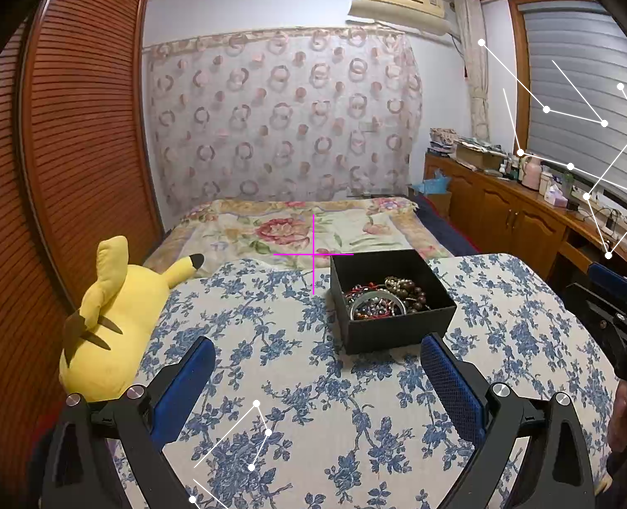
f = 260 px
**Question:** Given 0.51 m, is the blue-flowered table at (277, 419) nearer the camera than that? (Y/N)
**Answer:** Y.

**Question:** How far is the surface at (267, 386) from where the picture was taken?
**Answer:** The surface at (267, 386) lies at roughly 0.24 m from the camera.

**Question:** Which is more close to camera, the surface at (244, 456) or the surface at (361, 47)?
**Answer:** Looking at the surface at (244, 456) and the surface at (361, 47), the camera sits closer to the surface at (244, 456).

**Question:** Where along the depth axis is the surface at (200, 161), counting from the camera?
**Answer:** The surface at (200, 161) sits 1.89 m from the camera.

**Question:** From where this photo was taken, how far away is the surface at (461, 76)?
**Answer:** The depth at the surface at (461, 76) is 1.69 m.

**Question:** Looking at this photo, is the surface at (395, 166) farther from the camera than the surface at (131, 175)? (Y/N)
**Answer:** Y.

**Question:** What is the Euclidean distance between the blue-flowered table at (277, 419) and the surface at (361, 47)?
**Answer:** The distance separating the blue-flowered table at (277, 419) and the surface at (361, 47) is roughly 2.35 m.

